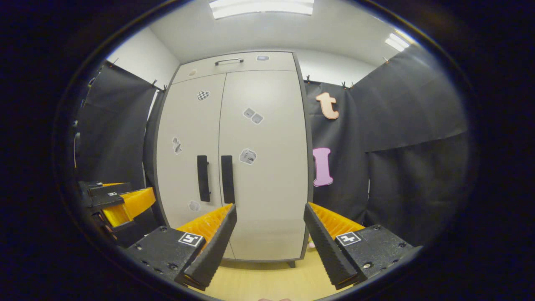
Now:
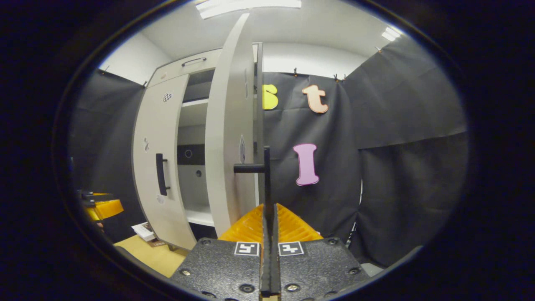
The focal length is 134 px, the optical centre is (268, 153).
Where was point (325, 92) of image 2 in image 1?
[335, 99]
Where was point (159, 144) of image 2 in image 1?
[196, 146]
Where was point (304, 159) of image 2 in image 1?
[320, 162]
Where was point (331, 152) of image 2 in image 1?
[343, 155]
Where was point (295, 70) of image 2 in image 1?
[308, 77]
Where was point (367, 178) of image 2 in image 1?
[374, 178]
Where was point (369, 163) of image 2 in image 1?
[376, 165]
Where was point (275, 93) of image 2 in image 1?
hidden
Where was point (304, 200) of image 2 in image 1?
[319, 200]
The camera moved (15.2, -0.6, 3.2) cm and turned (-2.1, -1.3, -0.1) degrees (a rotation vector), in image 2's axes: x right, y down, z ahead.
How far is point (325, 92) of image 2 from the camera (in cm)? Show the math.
In image 1: (335, 99)
Lens distortion: too large to triangulate
Depth by eye ≈ 92.0 cm
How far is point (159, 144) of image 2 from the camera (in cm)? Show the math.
In image 1: (196, 146)
Lens distortion: too large to triangulate
Depth by eye ≈ 33.3 cm
